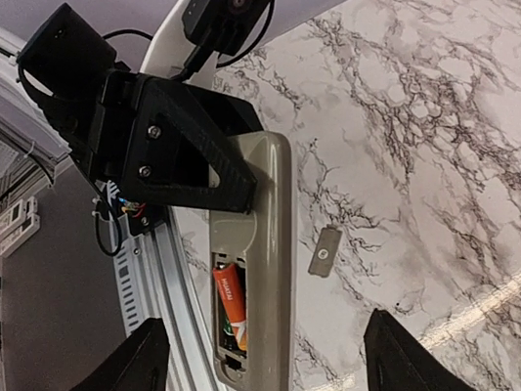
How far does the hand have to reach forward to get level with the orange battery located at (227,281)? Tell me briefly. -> 4.3 cm.
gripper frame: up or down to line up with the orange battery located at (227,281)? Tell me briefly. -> Go down.
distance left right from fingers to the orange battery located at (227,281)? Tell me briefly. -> About 1.7 cm left, I think.
